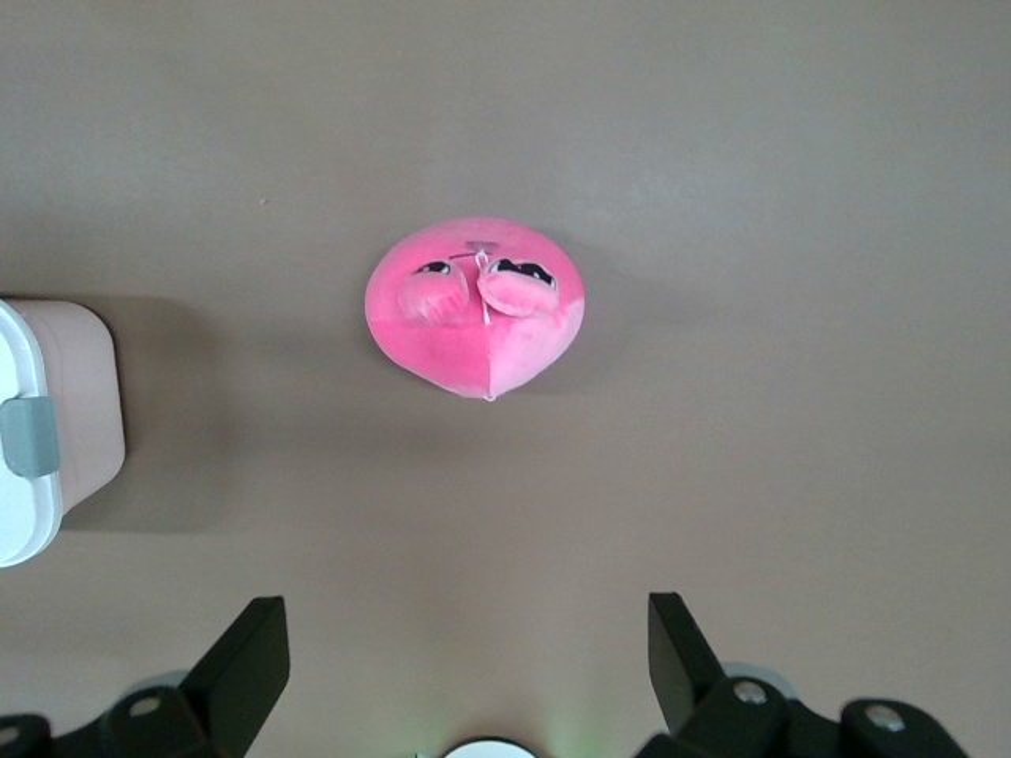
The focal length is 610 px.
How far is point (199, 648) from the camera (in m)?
0.696
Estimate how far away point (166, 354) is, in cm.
62.2
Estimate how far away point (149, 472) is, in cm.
65.1
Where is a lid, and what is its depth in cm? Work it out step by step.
Position in the image: (29, 450)
Endpoints: (31, 333), (31, 556)
Size in the image = 556 - 333 = 223 px
Physical size ~ 18.8 cm
Depth = focal length * physical size / size in the image = 610 * 18.8 / 223 = 51.4 cm
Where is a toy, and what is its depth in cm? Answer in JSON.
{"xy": [476, 299], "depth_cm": 44.4}
